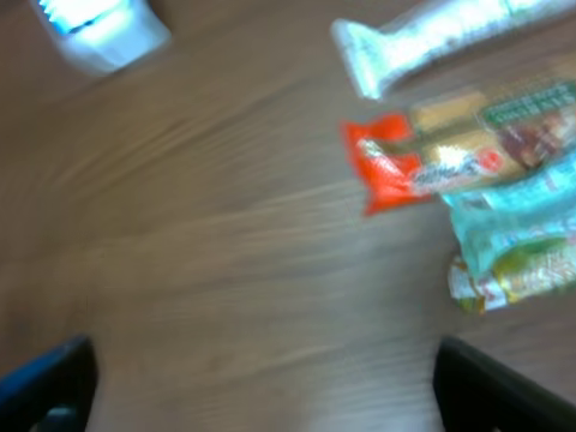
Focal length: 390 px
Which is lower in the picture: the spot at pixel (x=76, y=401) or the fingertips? the spot at pixel (x=76, y=401)
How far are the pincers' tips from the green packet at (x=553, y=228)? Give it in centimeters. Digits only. 30.2
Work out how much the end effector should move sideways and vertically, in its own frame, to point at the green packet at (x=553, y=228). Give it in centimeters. 22.1 right, 6.2 down
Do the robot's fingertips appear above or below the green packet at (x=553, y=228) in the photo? below
